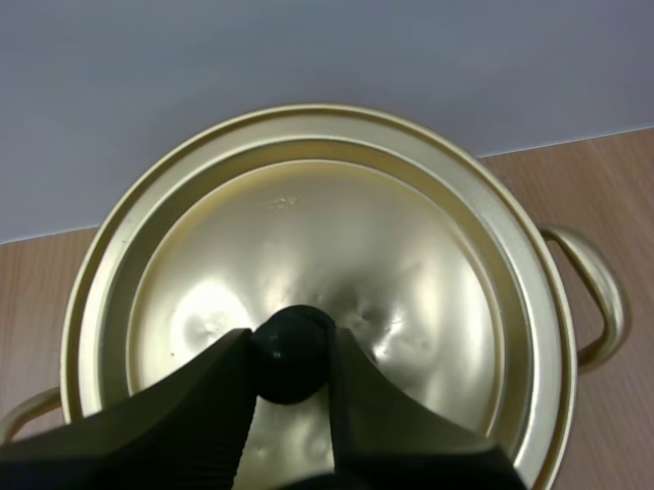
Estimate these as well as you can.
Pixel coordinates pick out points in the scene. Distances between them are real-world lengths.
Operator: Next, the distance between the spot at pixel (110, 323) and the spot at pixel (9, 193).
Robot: approximately 12.4 centimeters
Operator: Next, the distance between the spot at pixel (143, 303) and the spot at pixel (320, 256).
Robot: approximately 6.9 centimeters
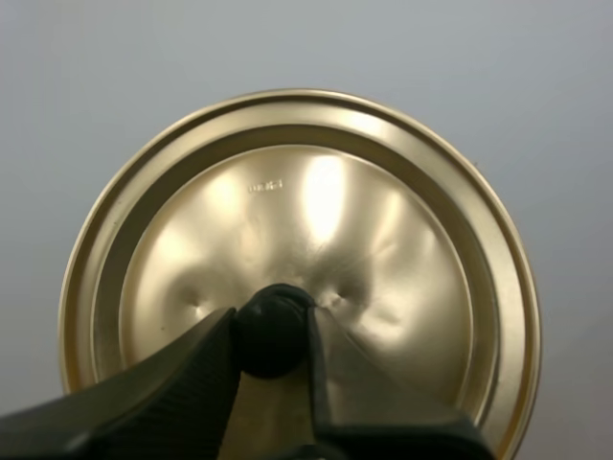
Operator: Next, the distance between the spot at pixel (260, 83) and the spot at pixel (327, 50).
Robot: approximately 7.8 centimeters
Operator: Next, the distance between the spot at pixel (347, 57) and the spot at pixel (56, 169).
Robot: approximately 34.4 centimeters
